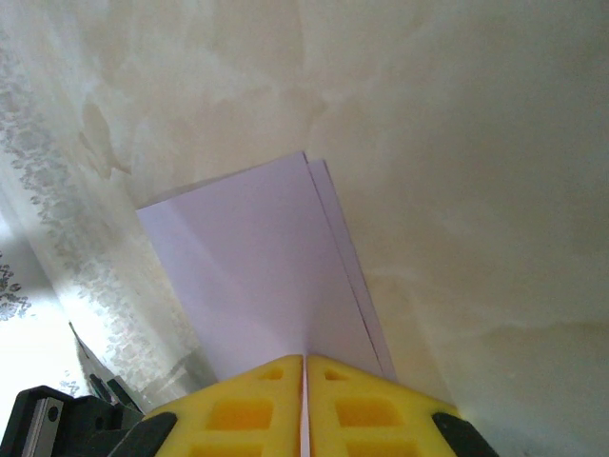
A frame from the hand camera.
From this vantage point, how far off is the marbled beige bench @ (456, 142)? Around 45mm.
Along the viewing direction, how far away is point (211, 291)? Around 120mm.
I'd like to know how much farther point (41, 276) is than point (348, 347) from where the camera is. Around 526mm.
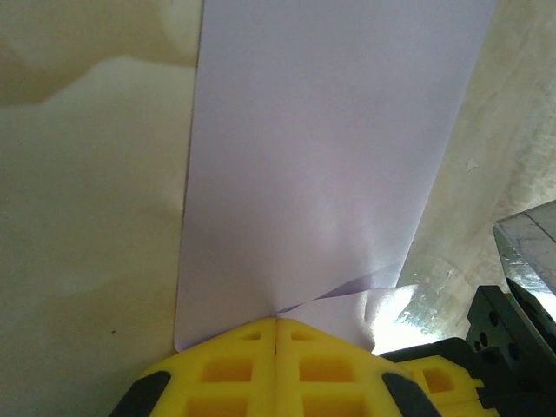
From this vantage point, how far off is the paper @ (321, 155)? Around 82mm.
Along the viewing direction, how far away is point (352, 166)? Around 92mm.
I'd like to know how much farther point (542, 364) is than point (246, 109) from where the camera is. Around 64mm.
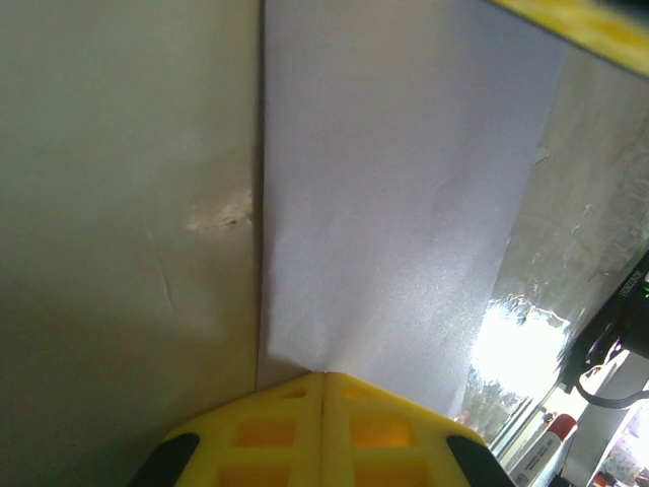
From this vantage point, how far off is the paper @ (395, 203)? Around 85mm.
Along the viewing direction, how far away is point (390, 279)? Around 95mm.
